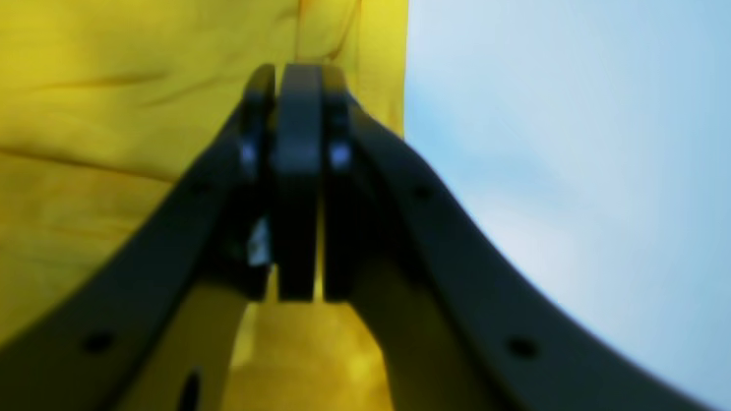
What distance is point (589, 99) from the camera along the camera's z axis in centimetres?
18.6

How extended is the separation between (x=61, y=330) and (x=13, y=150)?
0.136 metres

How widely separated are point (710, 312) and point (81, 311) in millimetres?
203

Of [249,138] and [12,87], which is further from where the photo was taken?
[12,87]

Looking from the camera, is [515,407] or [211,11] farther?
[211,11]

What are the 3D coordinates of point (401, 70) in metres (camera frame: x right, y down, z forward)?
(0.011, -0.044, 0.175)

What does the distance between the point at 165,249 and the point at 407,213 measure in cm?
3.4

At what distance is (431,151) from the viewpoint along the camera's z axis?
189 mm

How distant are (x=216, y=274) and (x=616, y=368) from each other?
5.1 cm

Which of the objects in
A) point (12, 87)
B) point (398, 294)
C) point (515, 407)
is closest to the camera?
point (515, 407)

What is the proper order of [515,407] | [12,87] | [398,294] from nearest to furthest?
[515,407] → [398,294] → [12,87]

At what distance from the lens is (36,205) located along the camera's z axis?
0.546 ft

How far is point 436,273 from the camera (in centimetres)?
7.0

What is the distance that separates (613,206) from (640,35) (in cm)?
5.7

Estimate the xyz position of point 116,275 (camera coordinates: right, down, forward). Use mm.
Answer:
(-32, 9, 66)

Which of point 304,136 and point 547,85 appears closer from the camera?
point 304,136

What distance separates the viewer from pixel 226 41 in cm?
16.4

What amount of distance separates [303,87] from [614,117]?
0.130 meters

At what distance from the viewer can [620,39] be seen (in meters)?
0.183

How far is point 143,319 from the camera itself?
0.061 meters

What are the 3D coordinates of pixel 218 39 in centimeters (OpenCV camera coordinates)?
(-4.7, -5.3, 16.4)

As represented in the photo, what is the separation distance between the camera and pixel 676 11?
0.182 metres

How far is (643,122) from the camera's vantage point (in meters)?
0.188
